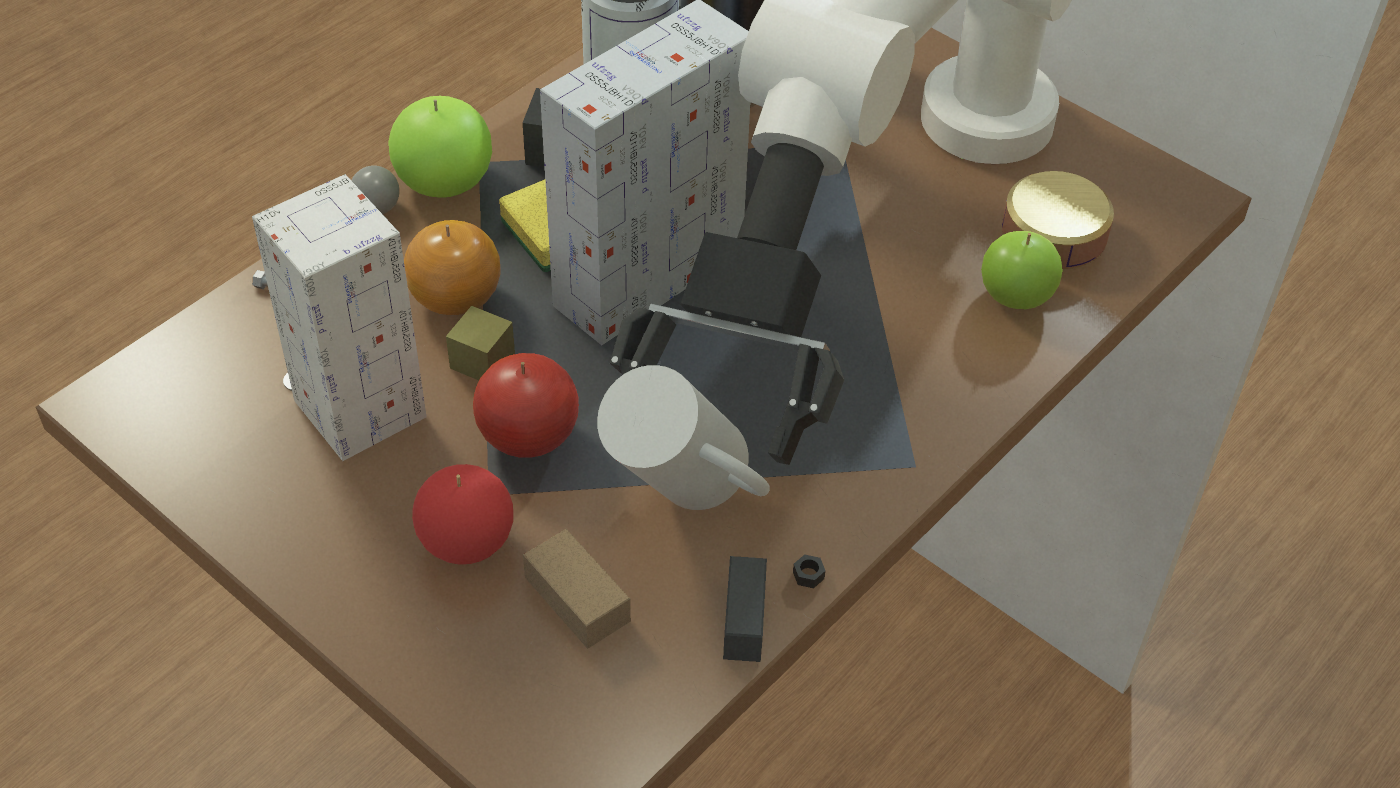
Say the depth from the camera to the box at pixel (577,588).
Roughly 1.19 m.

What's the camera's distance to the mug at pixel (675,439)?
Roughly 1.15 m.

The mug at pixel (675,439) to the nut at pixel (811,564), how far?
Roughly 0.15 m.

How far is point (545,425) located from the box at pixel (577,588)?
Roughly 0.13 m.

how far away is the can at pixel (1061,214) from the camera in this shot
Roughly 1.42 m.

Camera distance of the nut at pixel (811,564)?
Roughly 1.23 m.

